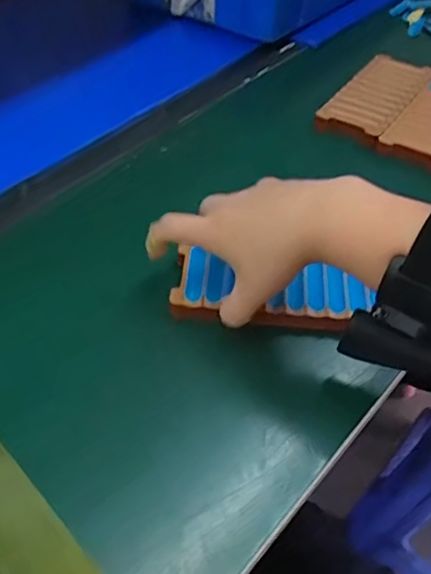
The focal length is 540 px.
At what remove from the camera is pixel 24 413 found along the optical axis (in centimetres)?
39.1

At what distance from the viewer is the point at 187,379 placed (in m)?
0.426

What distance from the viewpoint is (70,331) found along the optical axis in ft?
1.391

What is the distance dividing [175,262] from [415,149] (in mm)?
283

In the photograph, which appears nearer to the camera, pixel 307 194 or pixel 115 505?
pixel 307 194

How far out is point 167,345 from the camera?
0.431 metres

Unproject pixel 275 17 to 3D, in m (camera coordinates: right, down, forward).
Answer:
(0.067, -0.306, 0.690)

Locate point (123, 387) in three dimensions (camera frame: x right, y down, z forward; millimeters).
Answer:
(-74, 82, 421)

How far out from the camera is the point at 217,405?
42.3 centimetres

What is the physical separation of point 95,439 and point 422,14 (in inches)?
28.78

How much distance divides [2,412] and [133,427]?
0.100 m

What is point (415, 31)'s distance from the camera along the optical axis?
2.573ft

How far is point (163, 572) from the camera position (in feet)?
1.225

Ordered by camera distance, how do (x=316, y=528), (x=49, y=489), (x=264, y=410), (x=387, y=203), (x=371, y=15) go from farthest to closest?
(x=371, y=15), (x=316, y=528), (x=264, y=410), (x=49, y=489), (x=387, y=203)

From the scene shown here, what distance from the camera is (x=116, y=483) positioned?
39.8 cm

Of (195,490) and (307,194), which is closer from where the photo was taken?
(307,194)

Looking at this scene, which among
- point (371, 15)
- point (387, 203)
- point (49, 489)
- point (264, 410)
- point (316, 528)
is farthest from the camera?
point (371, 15)

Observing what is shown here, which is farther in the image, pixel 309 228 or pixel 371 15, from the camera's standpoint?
pixel 371 15

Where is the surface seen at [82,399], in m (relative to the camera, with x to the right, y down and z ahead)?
(-0.106, 0.091, 0.412)

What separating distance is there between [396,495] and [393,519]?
4.3 cm

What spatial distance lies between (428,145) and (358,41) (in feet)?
0.783

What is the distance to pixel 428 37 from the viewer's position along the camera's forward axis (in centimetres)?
77.1
